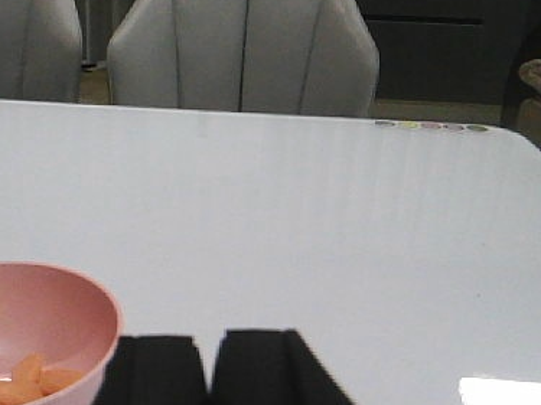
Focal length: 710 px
- Tell me the distance from the camera to the table at <312, 225>. In meters, please.
- approx. 0.615m
- Between the spot at pixel <494, 346> and the spot at pixel <375, 199>, how far is it in meters?
- approx. 0.228m
- Could you estimate how far the spot at pixel <22, 153> is from the camera in meters?
- approx. 0.720m
